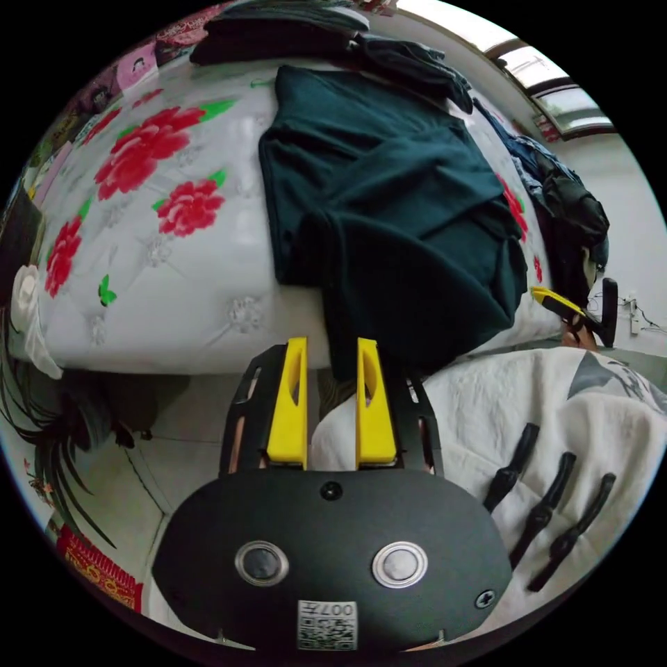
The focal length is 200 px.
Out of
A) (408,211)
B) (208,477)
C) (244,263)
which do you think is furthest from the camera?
(208,477)

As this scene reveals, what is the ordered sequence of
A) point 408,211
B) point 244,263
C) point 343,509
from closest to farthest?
1. point 343,509
2. point 244,263
3. point 408,211

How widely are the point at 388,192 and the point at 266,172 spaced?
0.156 meters

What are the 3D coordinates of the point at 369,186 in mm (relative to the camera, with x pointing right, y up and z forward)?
(41, 189, 197)

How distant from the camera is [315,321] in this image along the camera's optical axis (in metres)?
0.205

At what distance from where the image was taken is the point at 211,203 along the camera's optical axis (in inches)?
6.53

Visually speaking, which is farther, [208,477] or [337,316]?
[208,477]

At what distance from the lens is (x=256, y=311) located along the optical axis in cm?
18.6

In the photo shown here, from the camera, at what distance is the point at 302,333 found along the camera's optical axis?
0.203 metres

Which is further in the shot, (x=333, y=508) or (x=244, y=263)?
(x=244, y=263)

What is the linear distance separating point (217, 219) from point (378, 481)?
0.258m

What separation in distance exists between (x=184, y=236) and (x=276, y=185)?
119 millimetres

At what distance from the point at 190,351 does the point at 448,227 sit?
396mm

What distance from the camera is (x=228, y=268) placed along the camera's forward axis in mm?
175

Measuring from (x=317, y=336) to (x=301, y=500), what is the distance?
173mm

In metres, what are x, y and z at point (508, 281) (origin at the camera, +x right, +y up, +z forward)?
(0.350, 0.117, 0.297)

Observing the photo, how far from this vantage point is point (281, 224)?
181 millimetres

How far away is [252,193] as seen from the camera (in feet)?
0.588

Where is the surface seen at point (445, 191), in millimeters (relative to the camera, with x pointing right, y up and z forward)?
(180, 244, 238)

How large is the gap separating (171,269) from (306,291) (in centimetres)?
15.2

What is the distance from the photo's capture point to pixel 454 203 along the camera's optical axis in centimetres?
24.5

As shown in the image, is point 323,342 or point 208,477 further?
point 208,477

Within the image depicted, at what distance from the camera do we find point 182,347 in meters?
0.171
